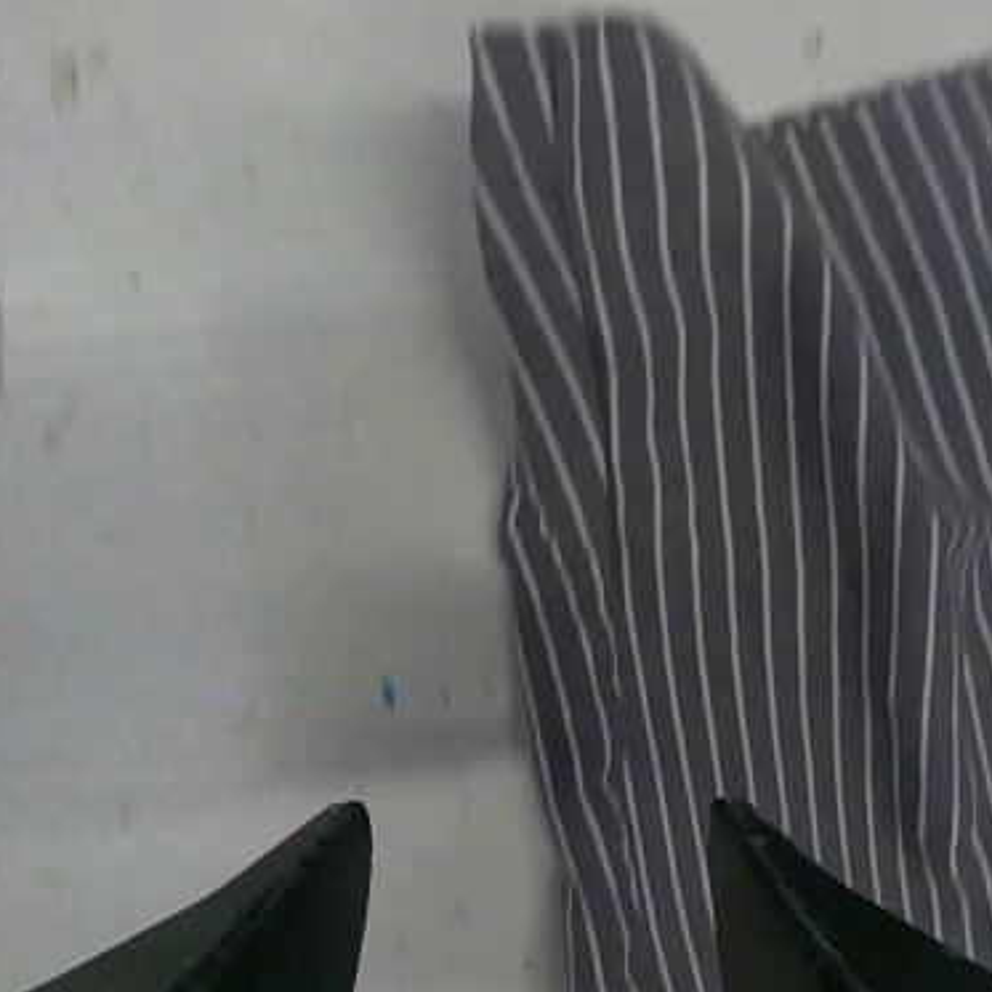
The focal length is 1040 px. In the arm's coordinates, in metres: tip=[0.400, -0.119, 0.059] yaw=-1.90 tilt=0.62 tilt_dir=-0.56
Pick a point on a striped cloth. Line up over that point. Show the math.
Striped cloth: at (969, 493)
Going straight down, the gripper lands at: (510, 714)
Gap right in the picture ≈ 0.089 m
Gap up in the picture ≈ 0.041 m
Picture right, in the arm's axes = (cos(yaw), sin(yaw)) = (cos(-1.90), sin(-1.90)) = (-0.323, -0.946)
Picture up, in the arm's axes = (-sin(yaw), cos(yaw)) = (0.946, -0.323)
Move = gap right · picture right + gap up · picture up = 0.089 · (-0.323, -0.946) + 0.041 · (0.946, -0.323) = (0.010, -0.097) m
Target = tip + move = (0.400, -0.119) + (0.010, -0.097) = (0.410, -0.216) m
Distance to move = √(0.010² + (-0.097)²) = 0.098 m
Lined up before the move (within 0.02 m)? 0.098 ≥ 0.02, so no
